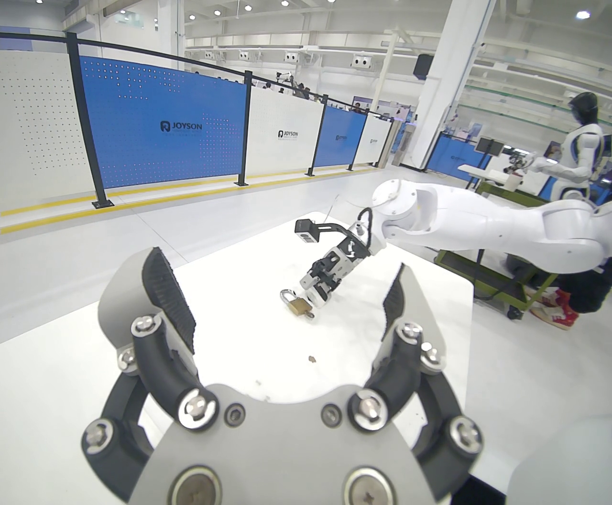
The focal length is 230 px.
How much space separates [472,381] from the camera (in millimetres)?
1099

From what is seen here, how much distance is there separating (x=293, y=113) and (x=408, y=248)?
7.059 ft

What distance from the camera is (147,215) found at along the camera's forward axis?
5.936 ft

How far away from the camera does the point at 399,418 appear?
1.070ft

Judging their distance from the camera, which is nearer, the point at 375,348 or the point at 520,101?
the point at 375,348

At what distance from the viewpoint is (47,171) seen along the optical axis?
56.68 inches

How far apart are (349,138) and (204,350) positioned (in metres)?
4.499

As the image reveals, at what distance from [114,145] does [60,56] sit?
0.603m

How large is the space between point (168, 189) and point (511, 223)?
8.327 ft

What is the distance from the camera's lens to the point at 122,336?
82 mm

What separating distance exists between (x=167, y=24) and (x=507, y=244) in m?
5.861

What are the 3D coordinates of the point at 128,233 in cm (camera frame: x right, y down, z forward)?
(-113.6, -15.4, 157.9)

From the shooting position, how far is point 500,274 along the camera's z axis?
1.720m

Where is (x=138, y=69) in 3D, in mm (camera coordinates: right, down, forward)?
(-1090, -1345, 1548)

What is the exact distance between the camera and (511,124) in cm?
425.5

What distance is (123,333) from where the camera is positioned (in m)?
0.082

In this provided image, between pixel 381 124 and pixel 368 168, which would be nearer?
pixel 381 124

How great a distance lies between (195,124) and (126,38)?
3.406 metres

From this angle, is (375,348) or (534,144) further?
(534,144)

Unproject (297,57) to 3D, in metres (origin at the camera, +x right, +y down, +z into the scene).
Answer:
(0.203, -4.722, 5.261)

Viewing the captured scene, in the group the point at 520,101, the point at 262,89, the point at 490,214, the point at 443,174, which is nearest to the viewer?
the point at 490,214

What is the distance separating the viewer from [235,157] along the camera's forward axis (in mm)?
2546

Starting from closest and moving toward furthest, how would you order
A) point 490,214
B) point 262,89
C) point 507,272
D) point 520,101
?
point 490,214 → point 507,272 → point 262,89 → point 520,101
